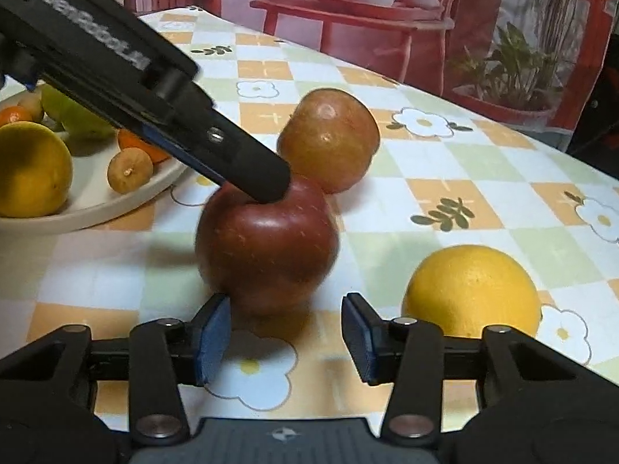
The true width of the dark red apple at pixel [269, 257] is 5 centimetres.
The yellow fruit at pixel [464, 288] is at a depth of 15 centimetres.
